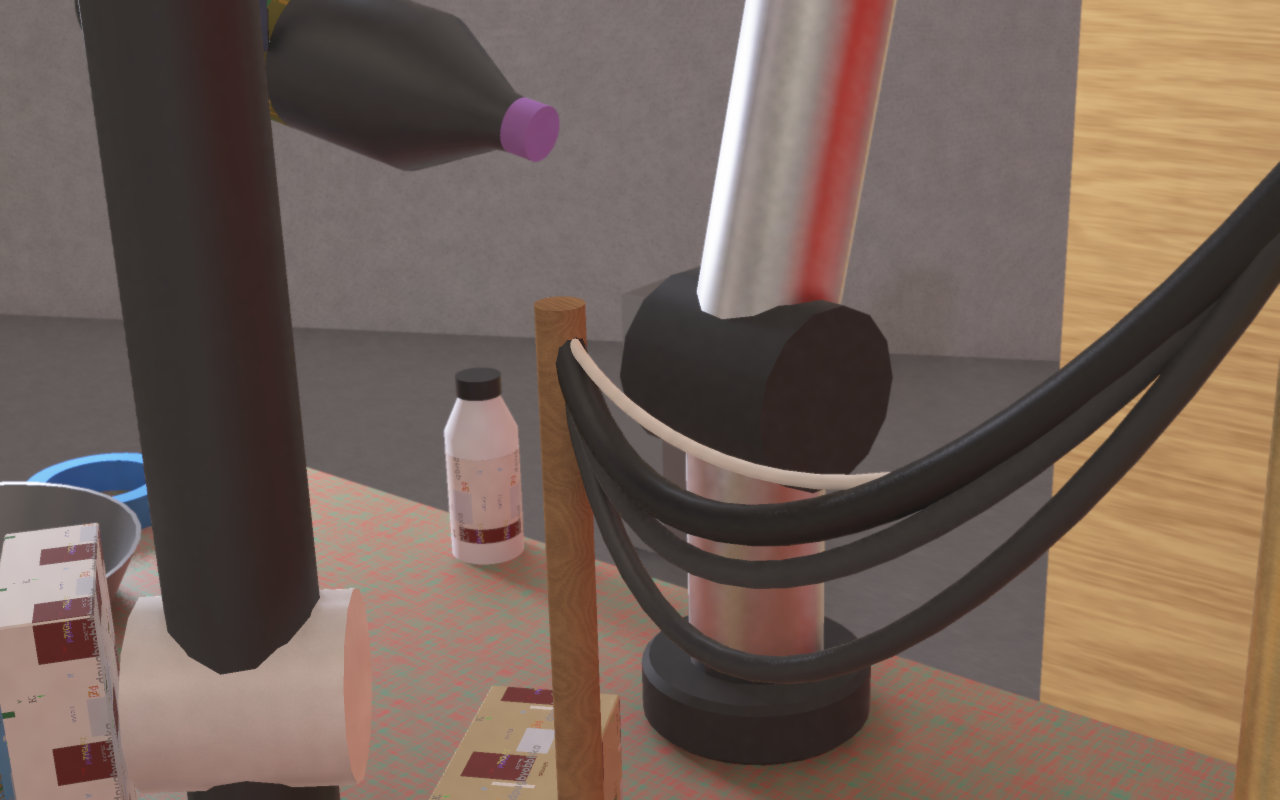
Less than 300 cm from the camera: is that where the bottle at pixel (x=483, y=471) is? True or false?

true

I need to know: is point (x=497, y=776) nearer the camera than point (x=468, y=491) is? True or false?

true

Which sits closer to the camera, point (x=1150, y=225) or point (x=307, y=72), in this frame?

point (x=307, y=72)

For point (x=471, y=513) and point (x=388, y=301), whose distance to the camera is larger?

point (x=388, y=301)

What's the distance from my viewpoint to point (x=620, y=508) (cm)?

55.9

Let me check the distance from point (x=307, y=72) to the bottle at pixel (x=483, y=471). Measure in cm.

30.7

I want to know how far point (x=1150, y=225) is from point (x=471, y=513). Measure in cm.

124.0

